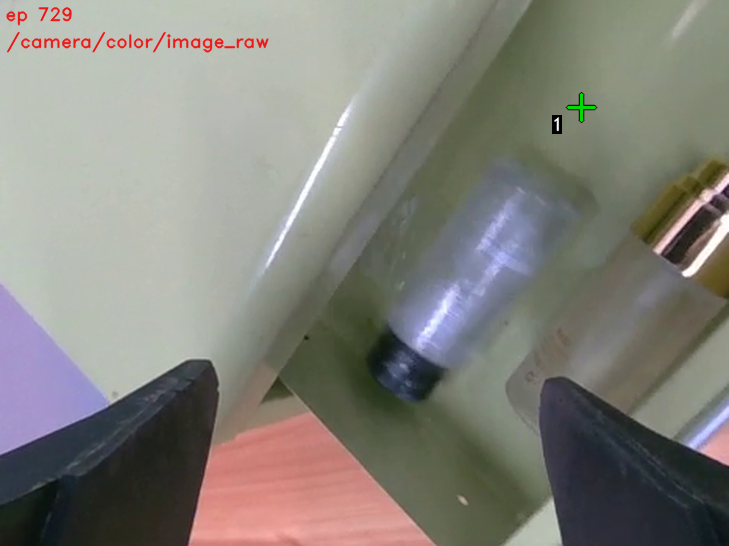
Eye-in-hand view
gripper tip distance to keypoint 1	14 cm
